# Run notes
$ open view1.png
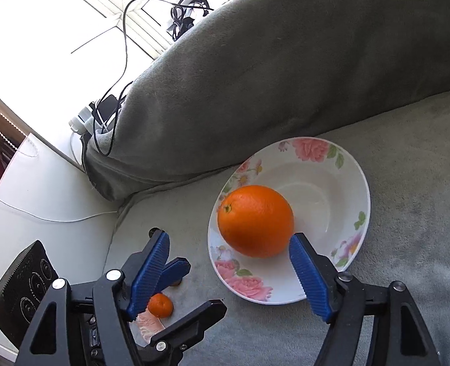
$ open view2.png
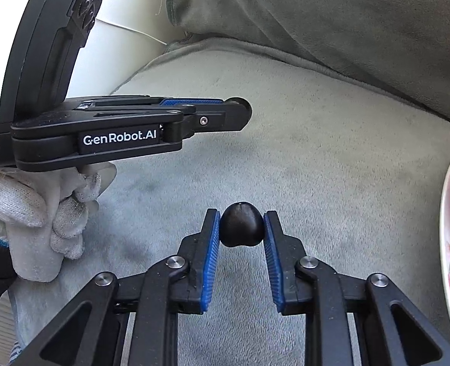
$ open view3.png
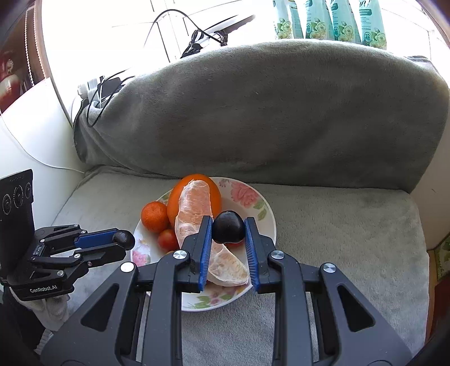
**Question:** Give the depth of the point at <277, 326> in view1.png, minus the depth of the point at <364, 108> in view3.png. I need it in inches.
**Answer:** 1.0 inches

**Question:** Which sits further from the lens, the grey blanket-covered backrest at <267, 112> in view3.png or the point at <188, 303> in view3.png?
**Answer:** The grey blanket-covered backrest at <267, 112> in view3.png

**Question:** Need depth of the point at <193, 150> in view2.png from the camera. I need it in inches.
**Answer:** Approx. 8.4 inches

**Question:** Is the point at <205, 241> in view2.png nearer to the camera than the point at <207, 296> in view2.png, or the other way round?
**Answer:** The point at <207, 296> in view2.png

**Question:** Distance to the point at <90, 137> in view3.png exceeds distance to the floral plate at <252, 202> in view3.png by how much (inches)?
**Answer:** Approx. 6.2 inches

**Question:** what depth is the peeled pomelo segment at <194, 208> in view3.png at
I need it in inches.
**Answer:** Approx. 6.2 inches

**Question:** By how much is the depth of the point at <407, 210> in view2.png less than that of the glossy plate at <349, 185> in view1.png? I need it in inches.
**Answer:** 1.5 inches

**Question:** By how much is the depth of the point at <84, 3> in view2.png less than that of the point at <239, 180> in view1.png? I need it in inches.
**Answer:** 7.1 inches

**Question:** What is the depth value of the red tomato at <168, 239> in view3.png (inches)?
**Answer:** Approx. 7.4 inches

